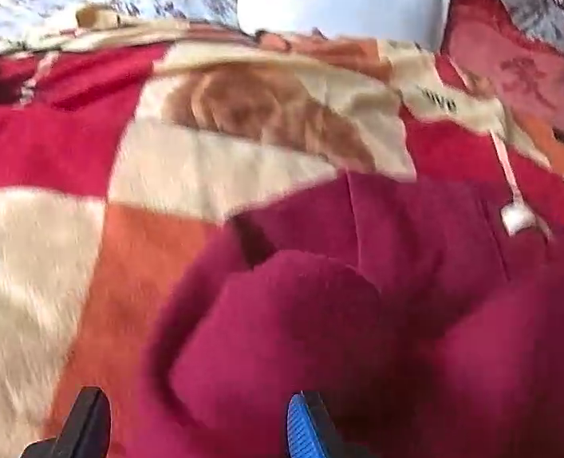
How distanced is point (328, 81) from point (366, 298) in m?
0.327

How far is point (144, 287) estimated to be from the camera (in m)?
0.248

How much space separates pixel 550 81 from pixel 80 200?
0.951 meters

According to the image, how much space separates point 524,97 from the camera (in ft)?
2.787

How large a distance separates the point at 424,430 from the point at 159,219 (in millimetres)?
177

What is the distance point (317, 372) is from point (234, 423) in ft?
0.095

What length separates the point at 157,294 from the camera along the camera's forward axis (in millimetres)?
247

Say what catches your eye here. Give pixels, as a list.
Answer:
- rumpled maroon fleece garment (401, 339)

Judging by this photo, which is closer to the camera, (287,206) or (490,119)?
(287,206)

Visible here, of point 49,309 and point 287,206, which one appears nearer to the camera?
point 49,309

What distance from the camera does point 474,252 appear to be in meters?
0.299

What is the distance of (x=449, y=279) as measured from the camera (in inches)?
11.19

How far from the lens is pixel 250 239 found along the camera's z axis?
24.6 centimetres

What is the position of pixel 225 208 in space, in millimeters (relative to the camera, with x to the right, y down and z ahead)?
(-32, -12, 279)

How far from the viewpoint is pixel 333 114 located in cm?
42.6

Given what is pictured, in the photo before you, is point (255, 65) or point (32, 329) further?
point (255, 65)

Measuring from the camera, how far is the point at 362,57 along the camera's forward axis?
548mm

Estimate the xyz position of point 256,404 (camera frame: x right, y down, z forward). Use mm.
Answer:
(-6, 50, 135)
